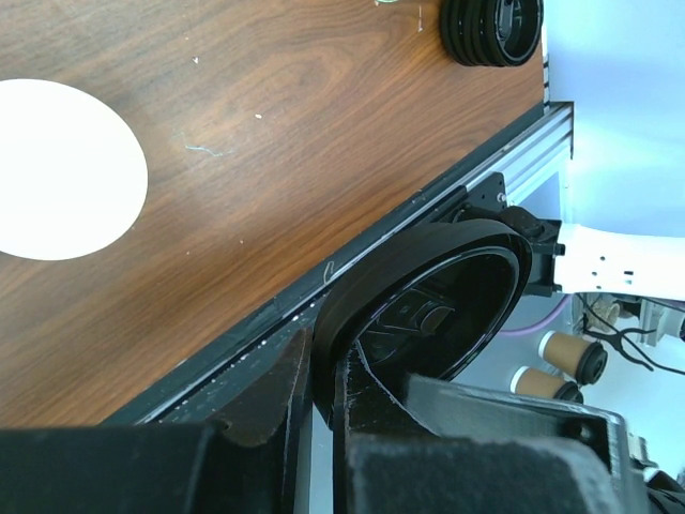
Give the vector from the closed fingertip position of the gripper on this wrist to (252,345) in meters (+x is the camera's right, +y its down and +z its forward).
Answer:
(-0.092, 0.063, 0.280)

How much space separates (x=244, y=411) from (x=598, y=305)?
41.91 inches

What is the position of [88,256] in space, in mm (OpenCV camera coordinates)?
(-195, -3, 309)

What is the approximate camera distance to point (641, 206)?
0.658m

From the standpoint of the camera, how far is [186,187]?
33.9 cm

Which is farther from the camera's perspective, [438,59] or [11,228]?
[438,59]

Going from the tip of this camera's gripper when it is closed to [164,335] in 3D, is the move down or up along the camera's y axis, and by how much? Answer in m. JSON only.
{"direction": "down", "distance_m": 0.042}

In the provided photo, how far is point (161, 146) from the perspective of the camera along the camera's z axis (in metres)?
0.318

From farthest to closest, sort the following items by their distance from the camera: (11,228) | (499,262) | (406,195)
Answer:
(406,195) > (11,228) > (499,262)

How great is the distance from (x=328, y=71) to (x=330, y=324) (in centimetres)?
33.7

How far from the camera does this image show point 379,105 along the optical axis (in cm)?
43.4

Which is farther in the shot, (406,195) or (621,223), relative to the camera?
(621,223)

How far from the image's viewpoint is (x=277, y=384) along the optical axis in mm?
95

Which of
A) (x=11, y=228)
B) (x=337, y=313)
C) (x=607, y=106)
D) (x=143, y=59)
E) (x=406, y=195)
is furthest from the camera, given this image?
(x=607, y=106)

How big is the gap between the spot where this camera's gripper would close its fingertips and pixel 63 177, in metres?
0.165

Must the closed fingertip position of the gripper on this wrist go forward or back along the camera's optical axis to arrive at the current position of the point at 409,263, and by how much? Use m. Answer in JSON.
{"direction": "back", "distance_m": 0.038}

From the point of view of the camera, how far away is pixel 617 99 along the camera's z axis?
602 millimetres

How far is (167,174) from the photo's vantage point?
327mm

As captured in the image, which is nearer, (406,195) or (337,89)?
(337,89)

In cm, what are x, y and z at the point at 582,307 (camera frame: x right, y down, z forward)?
(52.3, 10.6, 92.8)

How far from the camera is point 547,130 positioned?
646 millimetres

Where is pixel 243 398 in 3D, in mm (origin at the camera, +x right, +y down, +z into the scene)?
(-20, 27, 80)

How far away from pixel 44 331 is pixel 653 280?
1.746 ft

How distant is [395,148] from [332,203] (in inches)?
3.98

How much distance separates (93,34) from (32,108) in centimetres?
11.2

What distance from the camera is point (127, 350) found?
34.9 centimetres

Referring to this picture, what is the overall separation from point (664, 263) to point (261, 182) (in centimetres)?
39.0
